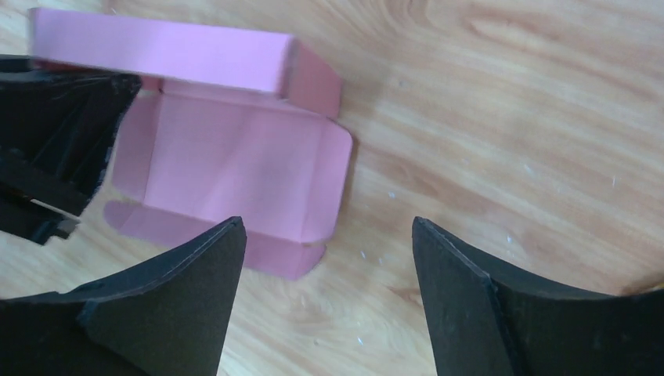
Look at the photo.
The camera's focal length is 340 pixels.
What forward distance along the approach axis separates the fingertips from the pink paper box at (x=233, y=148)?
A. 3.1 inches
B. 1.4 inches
A. 3.1 inches
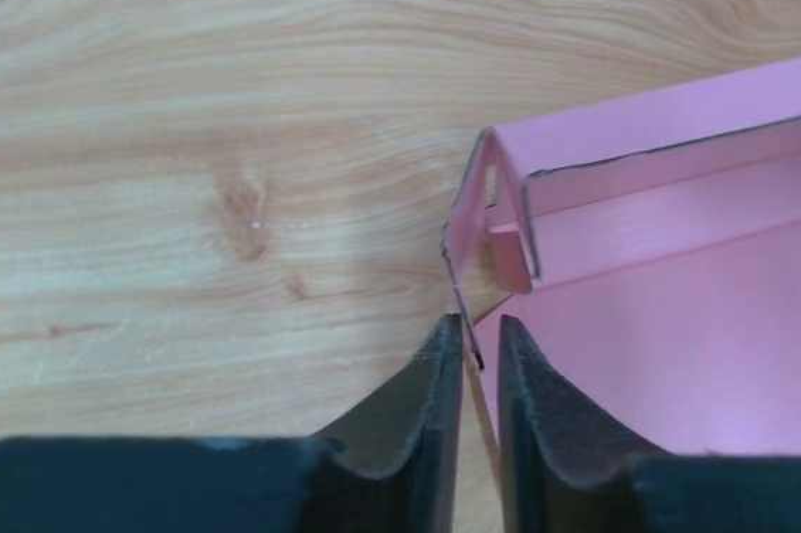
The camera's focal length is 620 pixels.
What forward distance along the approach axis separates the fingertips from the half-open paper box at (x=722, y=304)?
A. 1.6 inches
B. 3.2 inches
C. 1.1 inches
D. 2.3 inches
A. 1.6 inches
